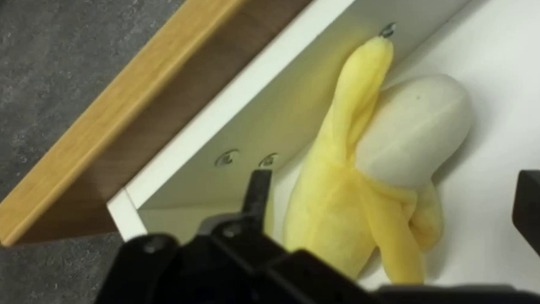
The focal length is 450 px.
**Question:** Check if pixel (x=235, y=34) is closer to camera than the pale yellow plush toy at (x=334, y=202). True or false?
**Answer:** True.

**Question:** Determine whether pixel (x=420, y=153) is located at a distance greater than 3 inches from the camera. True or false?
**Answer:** True.

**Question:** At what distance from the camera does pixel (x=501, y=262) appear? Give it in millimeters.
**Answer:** About 220 millimeters.

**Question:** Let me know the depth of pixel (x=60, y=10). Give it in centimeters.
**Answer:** About 149.0 centimeters.

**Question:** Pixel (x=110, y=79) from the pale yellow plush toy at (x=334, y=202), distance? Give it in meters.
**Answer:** About 1.284 meters.

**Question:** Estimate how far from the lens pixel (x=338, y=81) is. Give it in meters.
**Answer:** About 0.198 meters.

